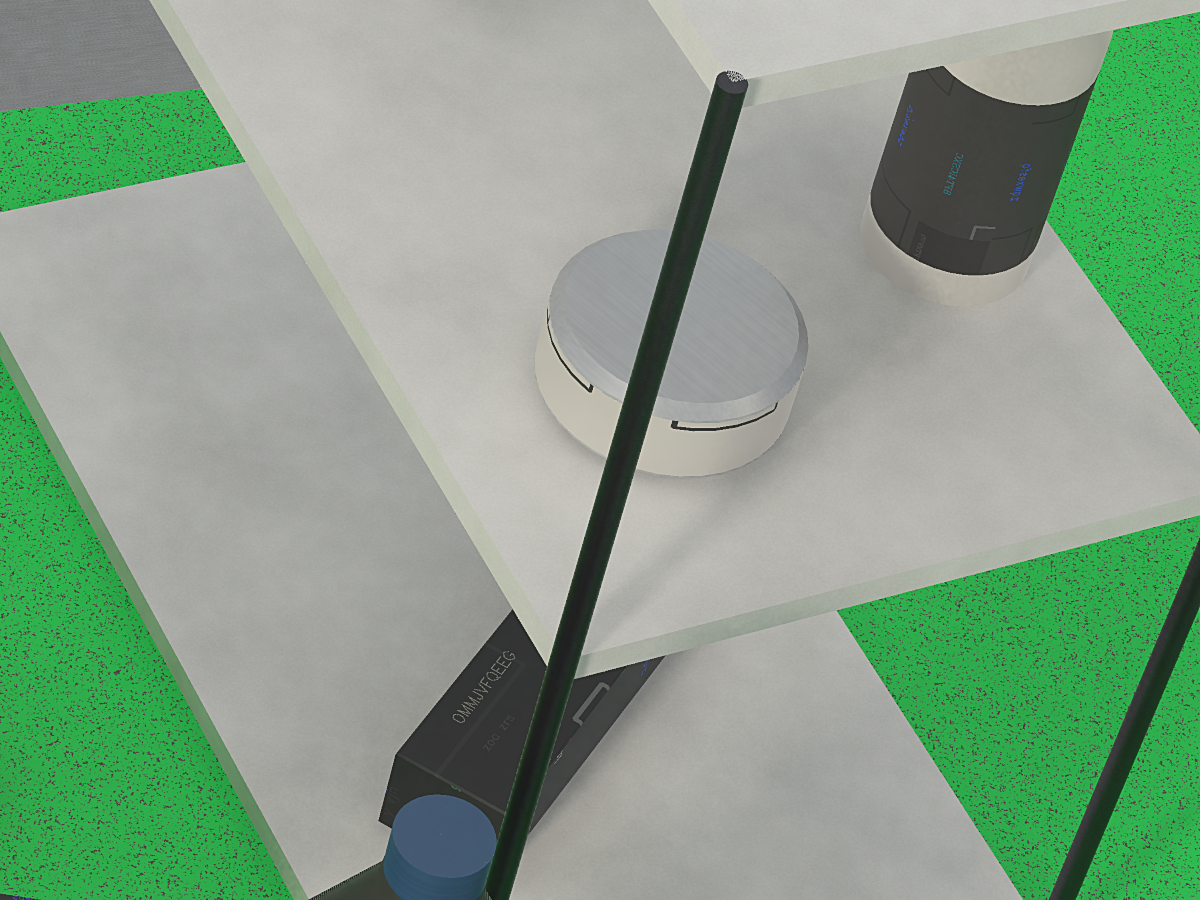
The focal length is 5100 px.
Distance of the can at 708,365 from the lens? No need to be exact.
Depth: 5 ft.
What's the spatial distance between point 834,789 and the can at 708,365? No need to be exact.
roughly 1 ft
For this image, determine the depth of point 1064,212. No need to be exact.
Around 7 ft.
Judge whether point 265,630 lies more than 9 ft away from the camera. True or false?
false
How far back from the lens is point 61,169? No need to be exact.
It's roughly 7 ft from the lens.
